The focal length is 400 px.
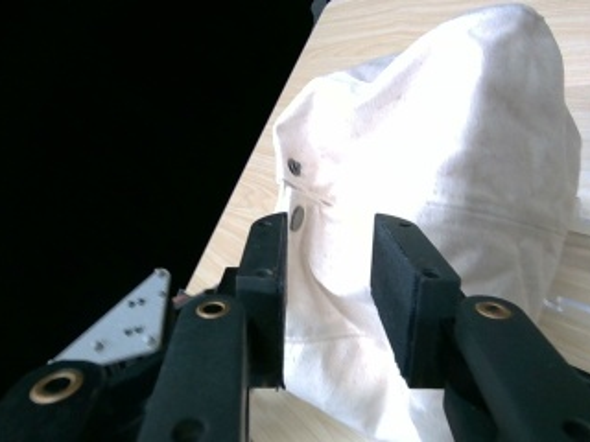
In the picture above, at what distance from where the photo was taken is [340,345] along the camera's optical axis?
197mm

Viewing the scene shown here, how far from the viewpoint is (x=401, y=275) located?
0.283 ft

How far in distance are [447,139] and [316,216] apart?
0.078 m

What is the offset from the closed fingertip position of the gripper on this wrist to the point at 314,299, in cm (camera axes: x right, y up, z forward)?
(0.0, -3.2, 8.4)

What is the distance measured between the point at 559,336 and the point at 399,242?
0.267 meters

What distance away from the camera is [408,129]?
0.172 meters

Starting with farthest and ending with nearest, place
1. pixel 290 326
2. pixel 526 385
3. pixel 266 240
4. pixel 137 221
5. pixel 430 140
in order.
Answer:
1. pixel 137 221
2. pixel 290 326
3. pixel 430 140
4. pixel 266 240
5. pixel 526 385

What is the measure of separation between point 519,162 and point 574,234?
0.612 ft

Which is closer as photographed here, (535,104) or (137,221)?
(535,104)

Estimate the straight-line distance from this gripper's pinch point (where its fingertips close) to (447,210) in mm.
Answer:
59

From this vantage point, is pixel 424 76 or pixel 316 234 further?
pixel 316 234

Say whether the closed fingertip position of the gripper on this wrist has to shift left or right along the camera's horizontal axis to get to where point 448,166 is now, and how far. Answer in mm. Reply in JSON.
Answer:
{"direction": "right", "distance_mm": 48}

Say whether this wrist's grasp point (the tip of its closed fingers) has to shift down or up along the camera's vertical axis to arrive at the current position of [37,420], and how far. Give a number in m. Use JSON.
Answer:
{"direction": "down", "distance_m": 0.020}

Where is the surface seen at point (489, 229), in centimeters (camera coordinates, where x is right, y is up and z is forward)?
(7.6, -0.3, 15.6)

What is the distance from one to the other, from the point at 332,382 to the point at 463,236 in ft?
0.313

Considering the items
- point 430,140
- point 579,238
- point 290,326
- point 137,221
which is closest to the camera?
point 430,140

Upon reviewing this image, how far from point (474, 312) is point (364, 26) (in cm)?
56.6

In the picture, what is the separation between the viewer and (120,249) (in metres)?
1.166

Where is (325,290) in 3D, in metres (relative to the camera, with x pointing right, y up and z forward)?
(0.015, -0.034, 0.197)

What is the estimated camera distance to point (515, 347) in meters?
0.063

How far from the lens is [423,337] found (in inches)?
3.13

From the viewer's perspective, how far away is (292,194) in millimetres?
201

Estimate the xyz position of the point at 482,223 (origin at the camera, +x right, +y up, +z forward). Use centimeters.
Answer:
(7.2, -0.1, 15.4)

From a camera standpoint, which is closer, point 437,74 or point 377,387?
point 437,74

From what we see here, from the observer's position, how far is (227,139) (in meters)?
1.324

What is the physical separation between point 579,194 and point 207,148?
111.3 cm

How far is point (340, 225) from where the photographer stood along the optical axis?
0.657 ft
